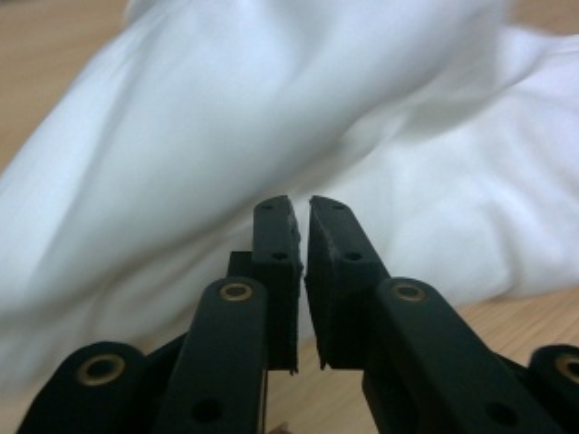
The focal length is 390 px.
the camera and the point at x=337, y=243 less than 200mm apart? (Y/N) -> Y
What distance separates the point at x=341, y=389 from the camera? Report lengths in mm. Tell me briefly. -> Around 182mm.
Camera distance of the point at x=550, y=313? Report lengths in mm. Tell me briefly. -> 217mm.
